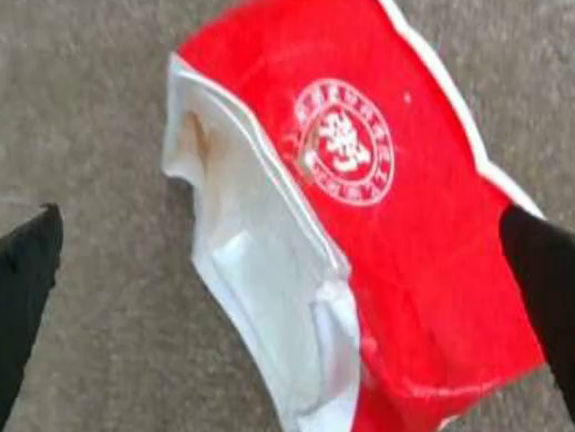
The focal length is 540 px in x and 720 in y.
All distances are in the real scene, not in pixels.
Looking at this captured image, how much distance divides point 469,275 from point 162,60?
15.6cm

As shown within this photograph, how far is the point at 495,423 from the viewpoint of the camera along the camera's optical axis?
0.211 m

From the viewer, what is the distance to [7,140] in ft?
0.803

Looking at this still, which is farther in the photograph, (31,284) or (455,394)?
(455,394)

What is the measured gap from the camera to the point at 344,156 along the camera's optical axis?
18.8 centimetres

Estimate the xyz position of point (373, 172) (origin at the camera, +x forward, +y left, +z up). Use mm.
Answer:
(189, -29, 11)

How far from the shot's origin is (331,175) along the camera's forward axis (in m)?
0.184

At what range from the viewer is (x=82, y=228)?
0.233 m

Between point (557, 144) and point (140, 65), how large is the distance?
7.49 inches

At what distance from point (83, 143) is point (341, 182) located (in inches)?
5.09

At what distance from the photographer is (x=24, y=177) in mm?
240

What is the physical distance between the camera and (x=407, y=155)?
193 millimetres

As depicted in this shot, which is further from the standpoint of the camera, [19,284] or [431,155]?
[431,155]

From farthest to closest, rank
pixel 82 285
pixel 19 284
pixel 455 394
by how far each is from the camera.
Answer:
1. pixel 82 285
2. pixel 455 394
3. pixel 19 284

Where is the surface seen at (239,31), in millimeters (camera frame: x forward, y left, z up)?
(200, 18, 51)

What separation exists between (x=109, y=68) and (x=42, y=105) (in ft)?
0.114

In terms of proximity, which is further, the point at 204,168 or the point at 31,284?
the point at 204,168

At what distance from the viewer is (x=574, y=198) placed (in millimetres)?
235

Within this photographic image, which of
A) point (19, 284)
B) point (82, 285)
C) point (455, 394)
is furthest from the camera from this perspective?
point (82, 285)

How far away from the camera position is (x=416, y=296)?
0.589 ft

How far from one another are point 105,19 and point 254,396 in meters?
0.156

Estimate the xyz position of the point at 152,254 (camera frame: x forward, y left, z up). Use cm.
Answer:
(23.0, 5.9, -1.2)

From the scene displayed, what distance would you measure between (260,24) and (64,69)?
11.2 centimetres
